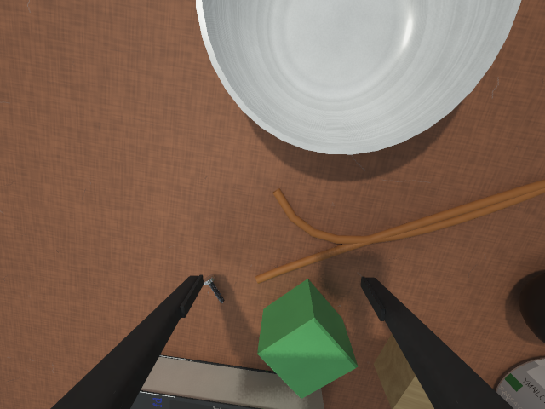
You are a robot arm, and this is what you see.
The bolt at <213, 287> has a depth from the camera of 18.3 cm.
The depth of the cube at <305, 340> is 14.4 cm.
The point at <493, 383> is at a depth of 19.8 cm.
